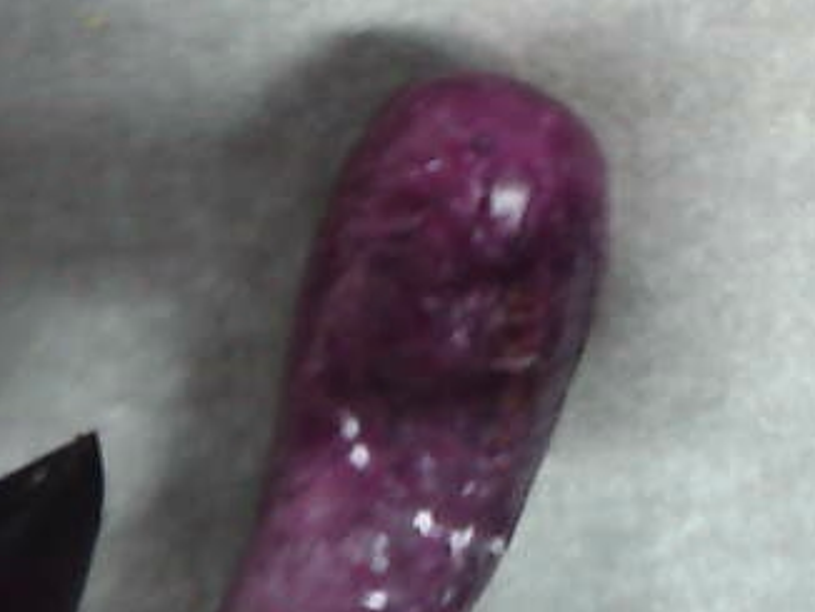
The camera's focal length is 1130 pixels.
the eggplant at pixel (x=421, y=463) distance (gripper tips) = 1.6 cm
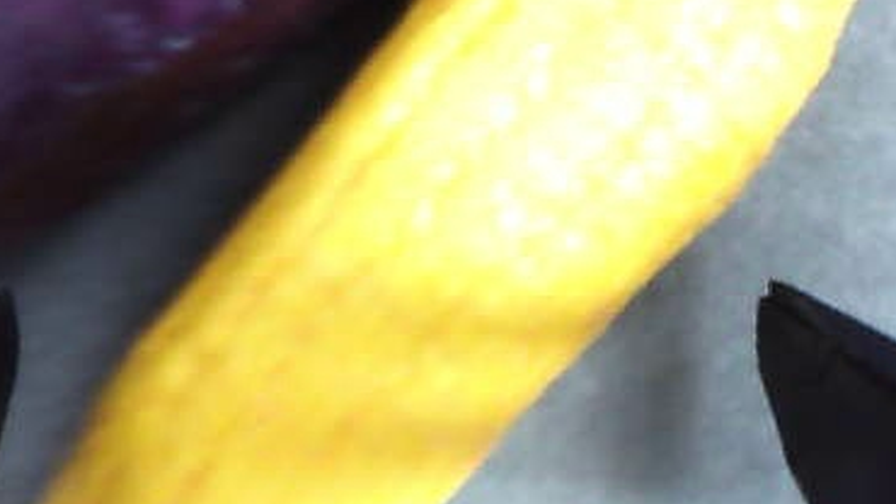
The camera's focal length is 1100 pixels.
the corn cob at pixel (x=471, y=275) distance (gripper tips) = 2.6 cm
